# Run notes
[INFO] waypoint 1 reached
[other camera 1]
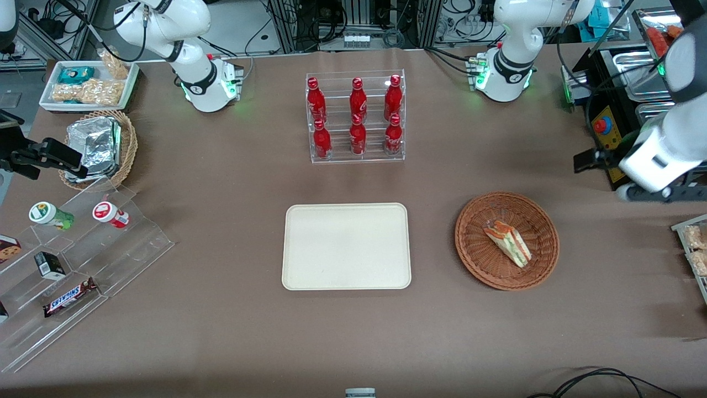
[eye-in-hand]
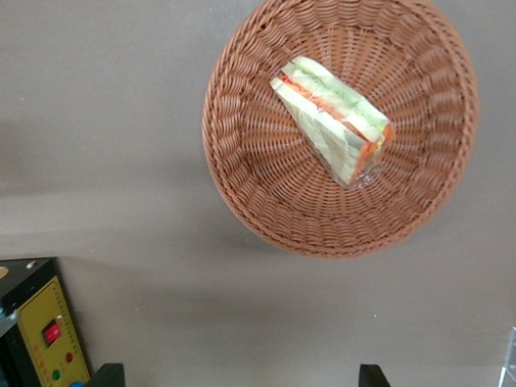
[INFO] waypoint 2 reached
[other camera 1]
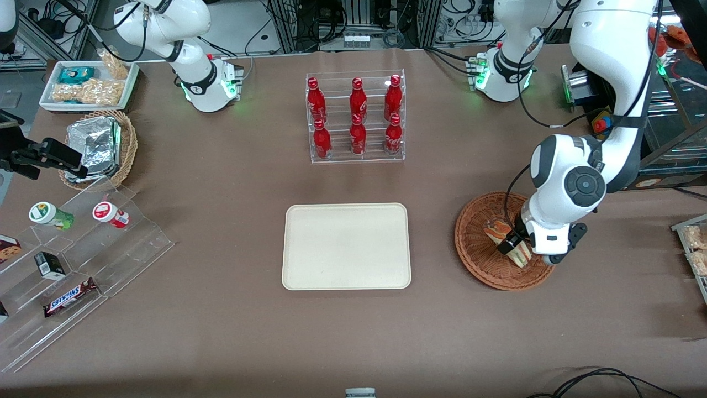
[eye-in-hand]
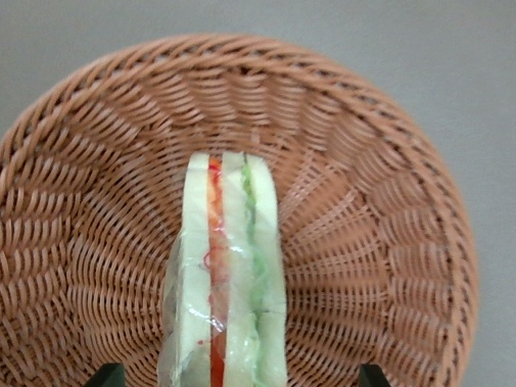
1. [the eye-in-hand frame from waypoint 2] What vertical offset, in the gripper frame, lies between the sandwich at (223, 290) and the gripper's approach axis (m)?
About 0.029 m up.
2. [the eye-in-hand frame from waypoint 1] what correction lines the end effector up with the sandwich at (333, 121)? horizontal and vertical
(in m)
0.069 m to the right and 0.130 m up to line up with the sandwich at (333, 121).
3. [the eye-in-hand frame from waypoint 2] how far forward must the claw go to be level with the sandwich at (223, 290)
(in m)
0.016 m forward.
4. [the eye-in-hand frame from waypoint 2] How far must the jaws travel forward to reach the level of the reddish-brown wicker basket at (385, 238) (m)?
Roughly 0.099 m ahead of the tips.
